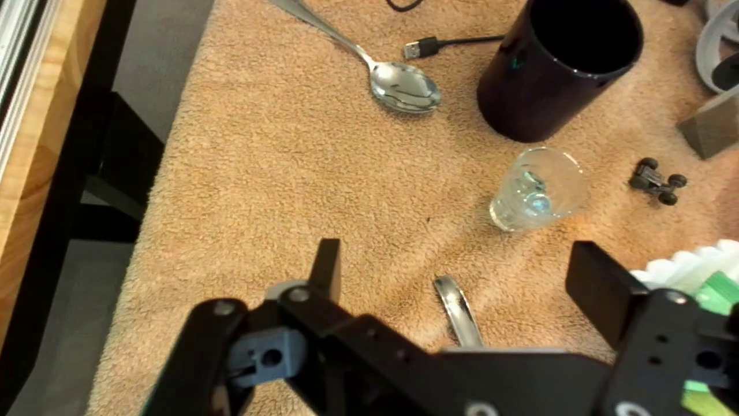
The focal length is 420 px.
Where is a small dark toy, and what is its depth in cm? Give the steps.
Pixel: (648, 181)
Edge pixels: (635, 169), (674, 189)
Size in pixels = sqrt((674 - 635)^2 + (189 - 169)^2) = 44 px
Actual size ≈ 3.5 cm
Distance = focal length * actual size / size in pixels = 420 * 3.5 / 44 = 33.4 cm
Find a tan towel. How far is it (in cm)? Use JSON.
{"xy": [296, 166], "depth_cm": 32.5}
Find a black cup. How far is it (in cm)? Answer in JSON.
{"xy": [570, 47], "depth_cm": 33.6}
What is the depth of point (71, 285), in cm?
105.2
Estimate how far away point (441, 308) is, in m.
0.30
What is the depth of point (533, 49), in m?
0.27
